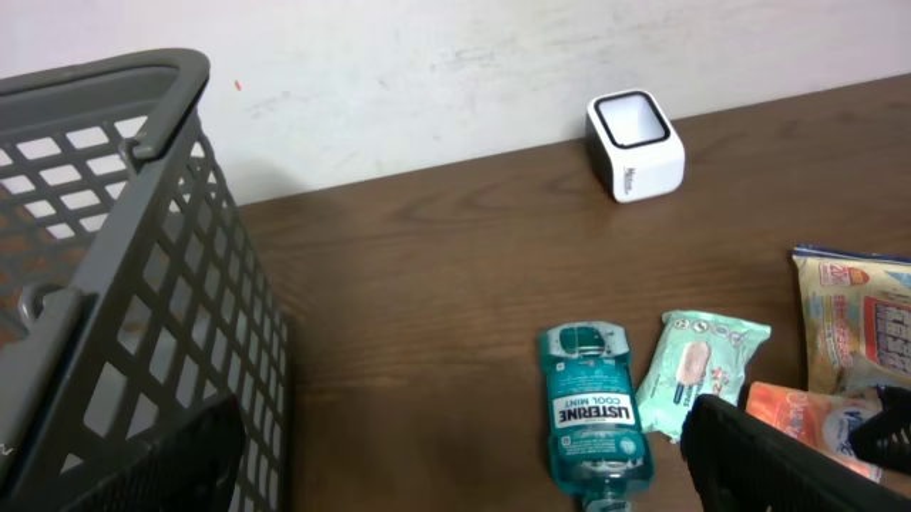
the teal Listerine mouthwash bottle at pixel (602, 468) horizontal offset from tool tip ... 9.8 centimeters right
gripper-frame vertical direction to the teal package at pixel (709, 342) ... down
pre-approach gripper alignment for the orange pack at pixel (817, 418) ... 23.7 centimeters right; 15.7 centimeters down
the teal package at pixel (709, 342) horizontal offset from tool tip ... 20.4 centimeters right
